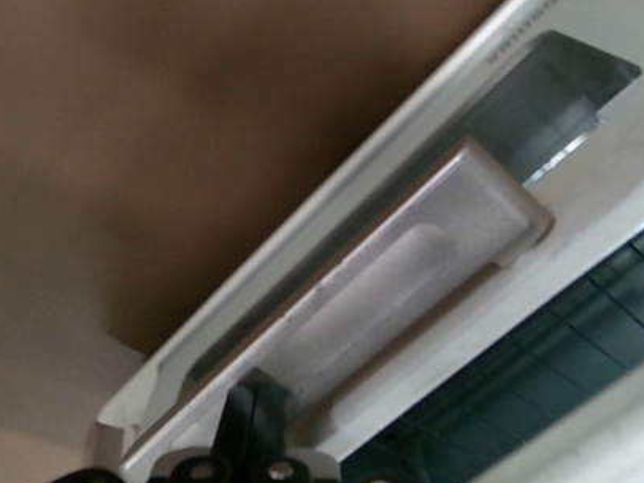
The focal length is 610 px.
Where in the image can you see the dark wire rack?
(614, 312)

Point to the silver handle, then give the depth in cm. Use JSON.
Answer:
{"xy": [416, 246], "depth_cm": 19.1}

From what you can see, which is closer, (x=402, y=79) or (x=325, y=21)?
(x=325, y=21)

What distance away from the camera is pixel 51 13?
0.810 feet

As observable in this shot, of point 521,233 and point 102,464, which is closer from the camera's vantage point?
point 521,233

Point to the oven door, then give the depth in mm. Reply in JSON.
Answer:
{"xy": [345, 193], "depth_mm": 303}

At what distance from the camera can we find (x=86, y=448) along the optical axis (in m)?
0.322

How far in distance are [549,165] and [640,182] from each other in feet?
0.256

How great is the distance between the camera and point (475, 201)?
18.3 centimetres

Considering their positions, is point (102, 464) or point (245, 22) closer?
point (245, 22)

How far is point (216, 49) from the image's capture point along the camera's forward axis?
0.274m

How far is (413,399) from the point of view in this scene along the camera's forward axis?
199 mm

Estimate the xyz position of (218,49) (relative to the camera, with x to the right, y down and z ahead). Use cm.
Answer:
(-4.8, -8.8, 27.4)

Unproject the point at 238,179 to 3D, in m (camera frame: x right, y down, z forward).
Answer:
(-0.044, -0.033, 0.322)

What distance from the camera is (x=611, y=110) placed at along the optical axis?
204 mm

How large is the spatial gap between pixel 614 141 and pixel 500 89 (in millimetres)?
74

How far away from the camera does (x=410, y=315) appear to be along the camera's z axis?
0.201m

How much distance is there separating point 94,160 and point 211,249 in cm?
8.5

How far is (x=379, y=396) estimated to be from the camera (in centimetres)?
19.8

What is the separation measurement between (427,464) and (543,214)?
18.3cm
